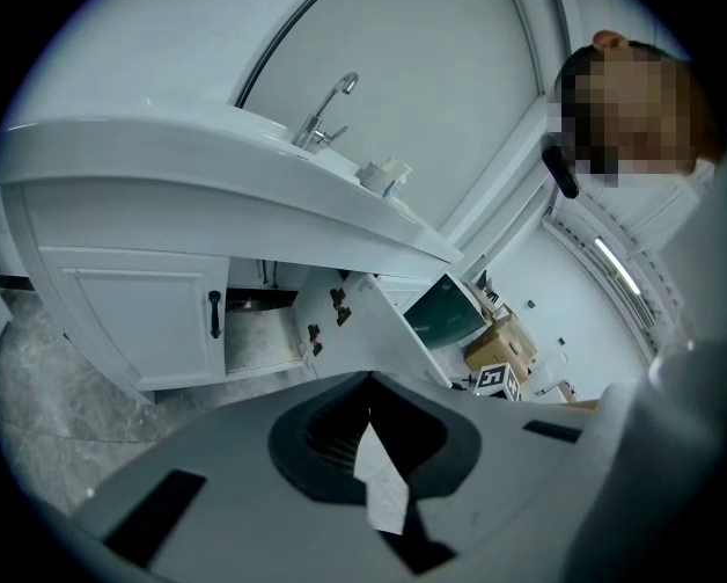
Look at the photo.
How far from the camera would you say pixel <409, 128> is? 0.669 m
Distance from pixel <382, 208> to pixel <296, 139>? 0.452 m
Out of pixel <217, 242> and pixel <382, 208>, which is closer in? pixel <217, 242>
